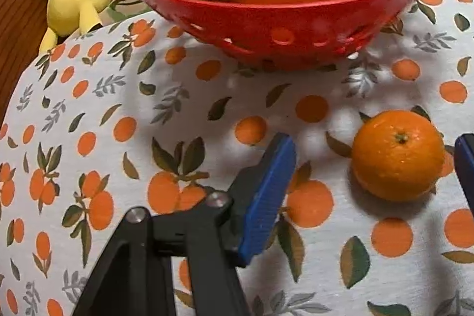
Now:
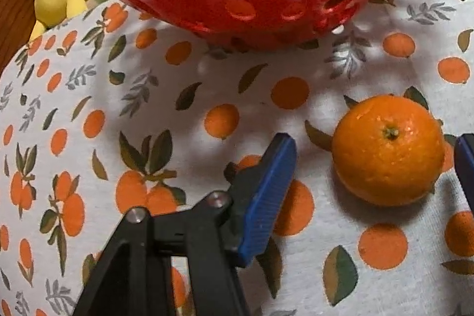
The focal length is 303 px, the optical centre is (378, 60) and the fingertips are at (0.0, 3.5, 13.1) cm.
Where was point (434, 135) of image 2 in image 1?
[437, 141]
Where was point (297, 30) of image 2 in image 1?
[319, 55]
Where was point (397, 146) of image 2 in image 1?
[406, 148]
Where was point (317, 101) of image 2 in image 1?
[336, 116]
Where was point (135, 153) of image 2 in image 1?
[168, 156]
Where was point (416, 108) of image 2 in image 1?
[422, 120]
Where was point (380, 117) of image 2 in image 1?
[393, 125]
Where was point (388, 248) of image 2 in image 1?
[396, 239]
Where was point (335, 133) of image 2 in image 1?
[354, 141]
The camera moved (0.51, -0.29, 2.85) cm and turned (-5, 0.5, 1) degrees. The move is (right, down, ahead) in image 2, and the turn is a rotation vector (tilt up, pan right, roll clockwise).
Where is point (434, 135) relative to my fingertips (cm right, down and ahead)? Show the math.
Same point in image 1: (437, 141)
Lens distortion: too large to triangulate
Depth by eye ≈ 11.3 cm
Right of the camera ≈ 2.2 cm
Down from the camera ≈ 2.9 cm
From the fingertips = (right, down, depth) - fingertips = (2.2, 2.9, 11.3) - (0.0, 3.5, 13.1) = (2.2, -0.6, -1.8) cm
Would the fingertips close on that exact spot? maybe
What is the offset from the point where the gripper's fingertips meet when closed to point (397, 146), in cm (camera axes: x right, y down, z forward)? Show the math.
Same point in image 1: (406, 148)
Lens distortion: small
Without the rotation = (406, 148) rotated by (5, -0.5, -1) degrees = (404, 119)
Disparity in y = 119 - 146 = -27 px
Pixels from centre = 119 - 60 = 59 px
Depth = (focal length · move down - pixels from centre · move ahead) / disparity = (303 · (-0.29) - 59 · 2.85) / (-27) = (-87.87 - 168.15) / (-27) = -256.02 / (-27) = 9.5 cm
Right of the camera = (x - centre x) · depth / focal length = (397 - 378) · 9.5 / 303 = 0.6 cm
Down from the camera = (y - centre y) · depth / focal length = (146 - 60) · 9.5 / 303 = 2.7 cm
From the fingertips = (right, down, depth) - fingertips = (0.6, 2.7, 9.5) - (0.0, 3.5, 13.1) = (0.6, -0.8, -3.6) cm
Would the fingertips close on that exact spot? maybe
